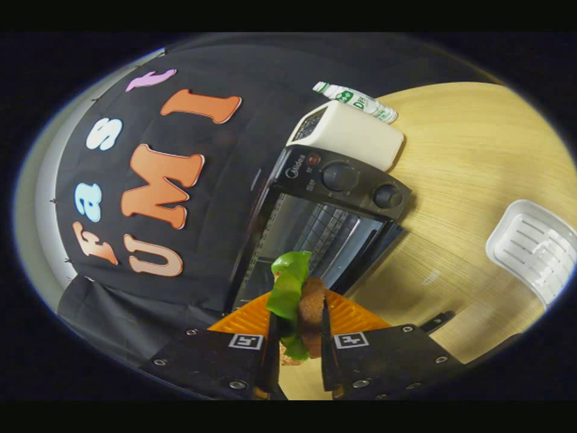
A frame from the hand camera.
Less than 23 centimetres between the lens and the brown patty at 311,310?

yes

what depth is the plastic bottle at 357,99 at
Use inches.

The depth is 11.0 inches.

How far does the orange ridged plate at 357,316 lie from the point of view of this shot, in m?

Somewhere near 0.093 metres.

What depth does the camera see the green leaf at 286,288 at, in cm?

Around 12.0 centimetres.

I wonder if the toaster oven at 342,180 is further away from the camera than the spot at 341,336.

yes

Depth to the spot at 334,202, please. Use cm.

22.1 centimetres or so.

